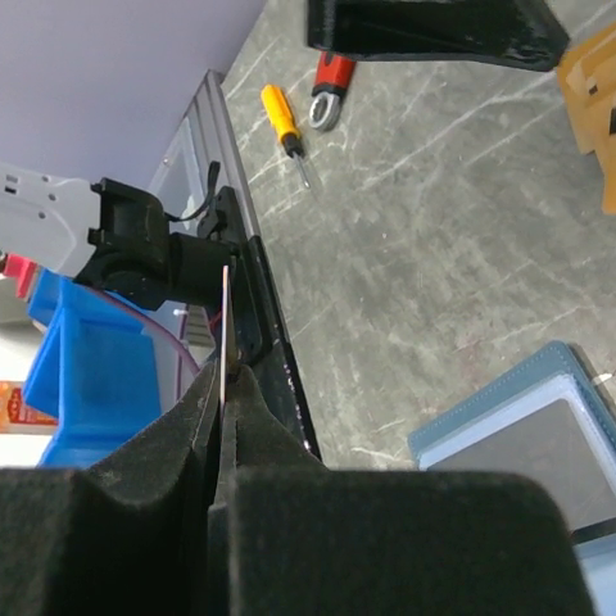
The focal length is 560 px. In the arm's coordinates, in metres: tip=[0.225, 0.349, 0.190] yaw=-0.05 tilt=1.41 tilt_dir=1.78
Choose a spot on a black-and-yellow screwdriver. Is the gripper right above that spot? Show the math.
Black-and-yellow screwdriver: at (273, 102)
Going straight down, the gripper lands at: (573, 431)
Gap right in the picture ~ -0.195 m
Gap up in the picture ~ 0.320 m
Picture right, in the arm's axes = (cos(yaw), sin(yaw)) = (cos(-0.05), sin(-0.05)) = (0.999, -0.050)
Picture up, in the arm's axes = (-sin(yaw), cos(yaw)) = (0.050, 0.999)
Move = gap right * picture right + gap up * picture up = -0.195 * (0.999, -0.050) + 0.320 * (0.050, 0.999) = (-0.179, 0.329) m
New position = tip + move = (0.225, 0.349) + (-0.179, 0.329) = (0.046, 0.678) m
Length of the move = sqrt((-0.179)**2 + 0.329**2) = 0.375 m
Lined up (within 0.02 m)? 0.375 >= 0.02, so no
